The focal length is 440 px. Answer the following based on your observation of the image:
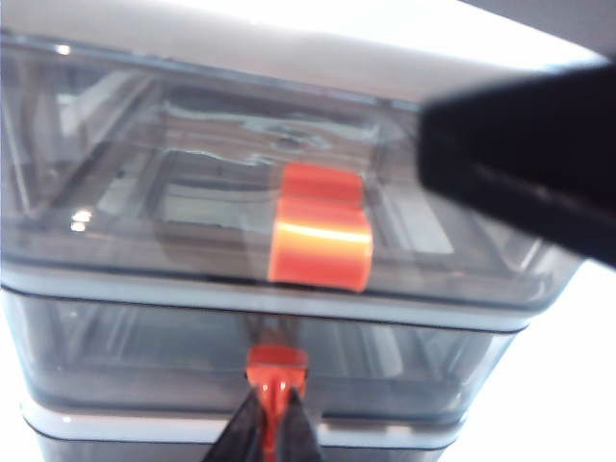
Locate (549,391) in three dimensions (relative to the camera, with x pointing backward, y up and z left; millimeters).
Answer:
(-230, -83, -122)

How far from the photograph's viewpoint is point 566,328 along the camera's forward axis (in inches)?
10.96

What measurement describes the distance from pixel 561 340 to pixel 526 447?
0.094 m

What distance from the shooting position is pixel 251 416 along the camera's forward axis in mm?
86

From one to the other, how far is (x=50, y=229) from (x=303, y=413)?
0.060m

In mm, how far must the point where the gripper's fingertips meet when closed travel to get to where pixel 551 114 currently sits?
78

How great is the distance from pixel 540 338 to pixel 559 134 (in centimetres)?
25.7

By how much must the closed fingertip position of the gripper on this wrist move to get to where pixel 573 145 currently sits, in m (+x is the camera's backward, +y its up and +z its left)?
(0.049, 0.047, -0.036)

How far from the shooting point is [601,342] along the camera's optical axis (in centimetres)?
27.3

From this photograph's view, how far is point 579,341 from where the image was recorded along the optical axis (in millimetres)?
270

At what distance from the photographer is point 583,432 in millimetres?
211

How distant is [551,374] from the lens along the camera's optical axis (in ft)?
0.788

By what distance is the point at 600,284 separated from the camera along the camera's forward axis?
0.333 meters

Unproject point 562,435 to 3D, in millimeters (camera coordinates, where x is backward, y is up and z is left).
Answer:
(-207, -96, -117)

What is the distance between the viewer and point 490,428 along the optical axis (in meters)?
0.203

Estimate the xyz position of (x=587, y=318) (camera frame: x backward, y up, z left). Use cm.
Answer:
(-29.2, -5.7, -18.0)

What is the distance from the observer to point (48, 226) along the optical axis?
8.4cm

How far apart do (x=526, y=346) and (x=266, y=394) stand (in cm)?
21.3
